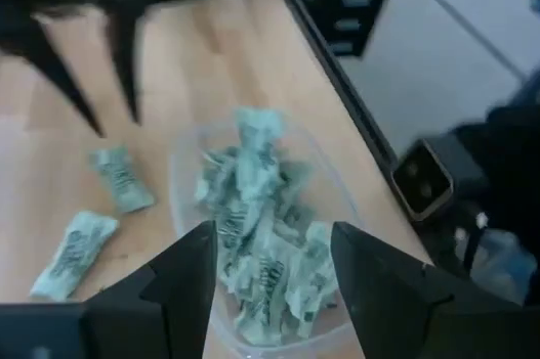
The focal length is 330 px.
* **the white packet seen at (91, 227) measured length:** 2.2 inches
* **distance from camera to the white packet seen at (91, 227):** 8.4 inches
